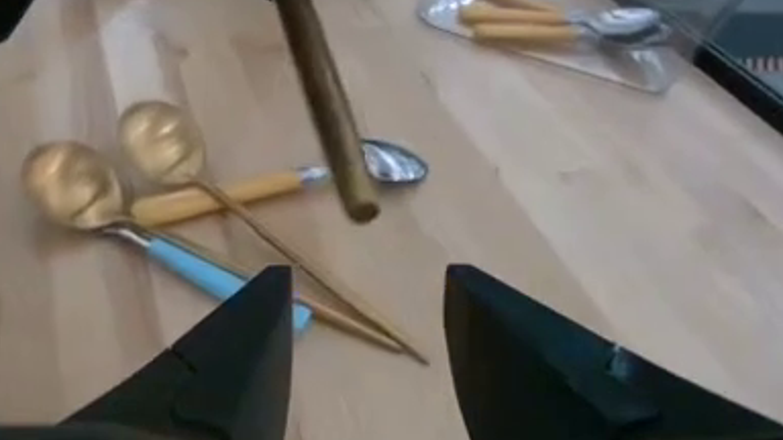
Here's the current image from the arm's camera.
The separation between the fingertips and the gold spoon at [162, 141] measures 0.266 metres.
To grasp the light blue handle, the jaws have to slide left.
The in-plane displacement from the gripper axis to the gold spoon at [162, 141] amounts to 0.090 metres to the left and 0.052 metres down.
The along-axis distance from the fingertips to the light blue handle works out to 0.186 metres.
